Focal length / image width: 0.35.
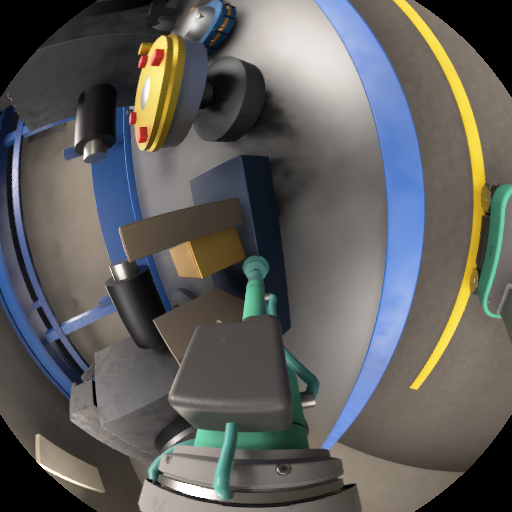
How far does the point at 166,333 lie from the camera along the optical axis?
0.22 m

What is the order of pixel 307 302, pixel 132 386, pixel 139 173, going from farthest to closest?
pixel 139 173 → pixel 132 386 → pixel 307 302

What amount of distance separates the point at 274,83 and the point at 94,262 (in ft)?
11.55

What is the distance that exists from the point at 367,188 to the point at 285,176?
0.338 feet

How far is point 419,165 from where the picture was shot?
0.07 meters

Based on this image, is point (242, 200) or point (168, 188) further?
point (168, 188)

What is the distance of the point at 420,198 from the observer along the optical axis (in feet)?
0.27

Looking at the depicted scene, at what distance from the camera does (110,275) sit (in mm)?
2484

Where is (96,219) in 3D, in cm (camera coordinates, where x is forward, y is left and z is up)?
(219.9, 271.4, 62.1)

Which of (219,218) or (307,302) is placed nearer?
(219,218)

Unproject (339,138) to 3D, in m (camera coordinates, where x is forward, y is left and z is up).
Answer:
(0.145, -0.086, 0.121)

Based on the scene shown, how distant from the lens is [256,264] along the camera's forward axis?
214 mm

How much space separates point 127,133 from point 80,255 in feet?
8.38

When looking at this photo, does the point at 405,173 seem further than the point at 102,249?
No

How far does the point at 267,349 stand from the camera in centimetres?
4.7

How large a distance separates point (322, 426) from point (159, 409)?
0.51m

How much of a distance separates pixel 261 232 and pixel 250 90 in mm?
190

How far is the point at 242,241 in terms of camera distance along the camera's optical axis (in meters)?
0.24

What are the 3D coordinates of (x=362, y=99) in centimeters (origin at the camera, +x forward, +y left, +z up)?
(10.7, -10.4, 15.3)

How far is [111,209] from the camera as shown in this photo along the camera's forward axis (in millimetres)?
1008

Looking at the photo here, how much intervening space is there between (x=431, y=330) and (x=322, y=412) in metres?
0.98

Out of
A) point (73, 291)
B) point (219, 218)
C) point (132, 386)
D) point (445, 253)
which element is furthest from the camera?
point (73, 291)

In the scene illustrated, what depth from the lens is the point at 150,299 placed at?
511 millimetres
